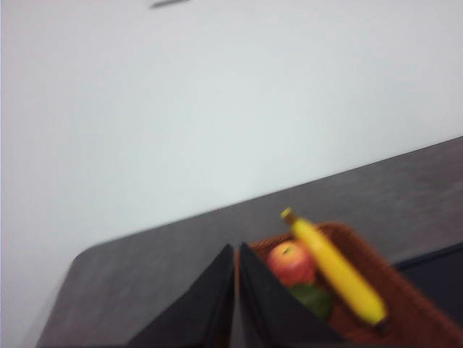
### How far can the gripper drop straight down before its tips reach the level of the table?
11.7 in

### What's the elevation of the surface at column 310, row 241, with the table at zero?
3.0 in

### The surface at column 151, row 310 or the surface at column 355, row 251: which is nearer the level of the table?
the surface at column 151, row 310

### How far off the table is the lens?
14.6 in

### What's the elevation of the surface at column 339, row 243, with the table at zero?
1.6 in

